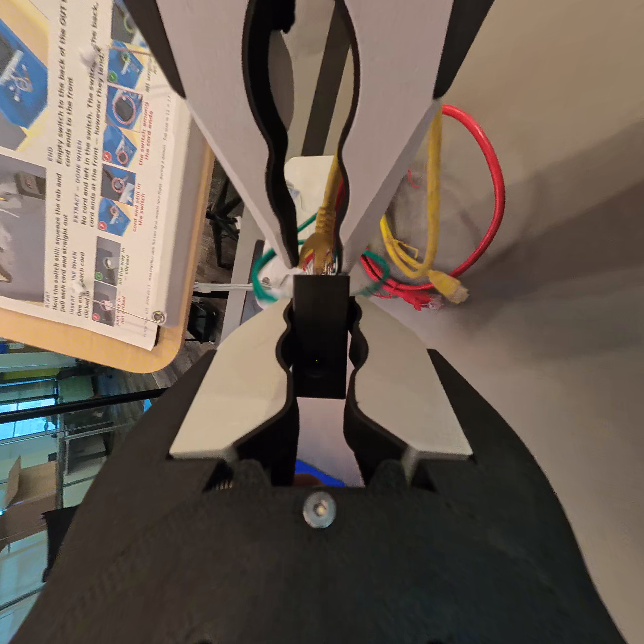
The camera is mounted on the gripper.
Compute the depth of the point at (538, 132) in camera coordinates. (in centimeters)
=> 19.5 cm
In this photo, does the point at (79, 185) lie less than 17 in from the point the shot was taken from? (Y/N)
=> Y
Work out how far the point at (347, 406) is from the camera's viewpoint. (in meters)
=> 0.073 m
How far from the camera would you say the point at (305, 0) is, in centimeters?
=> 37.5 cm
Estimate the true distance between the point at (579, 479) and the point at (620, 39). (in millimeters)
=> 280 mm
